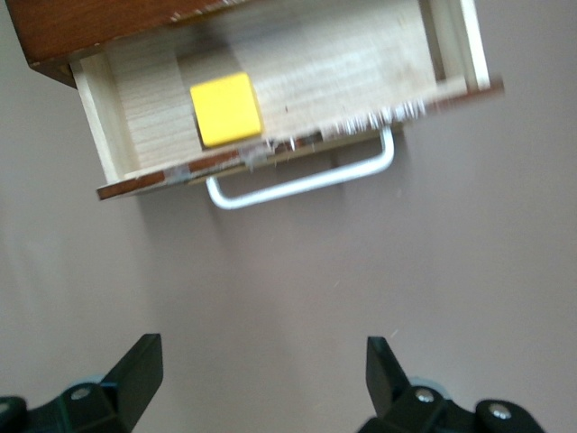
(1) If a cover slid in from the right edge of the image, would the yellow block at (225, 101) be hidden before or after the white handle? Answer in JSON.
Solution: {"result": "after"}
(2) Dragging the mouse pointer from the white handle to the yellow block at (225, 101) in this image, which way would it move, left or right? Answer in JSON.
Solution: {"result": "left"}
